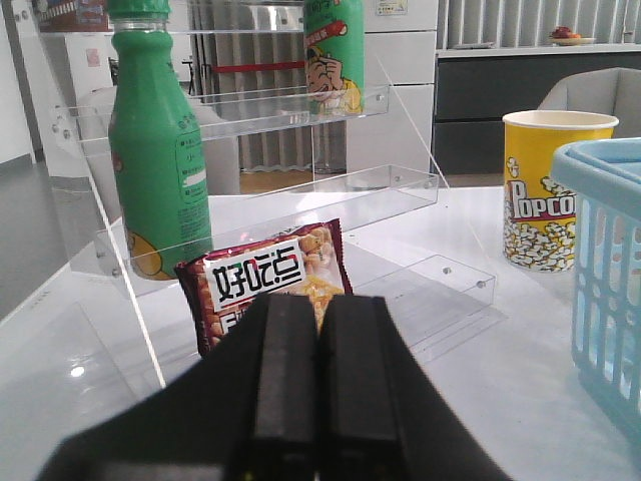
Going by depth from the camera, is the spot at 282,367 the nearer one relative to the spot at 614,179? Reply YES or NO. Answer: YES
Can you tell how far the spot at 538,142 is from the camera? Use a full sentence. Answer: The estimated depth of the spot at 538,142 from the camera is 21.2 in.
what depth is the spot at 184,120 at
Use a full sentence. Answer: From the lens, the spot at 184,120 is about 14.1 in away.
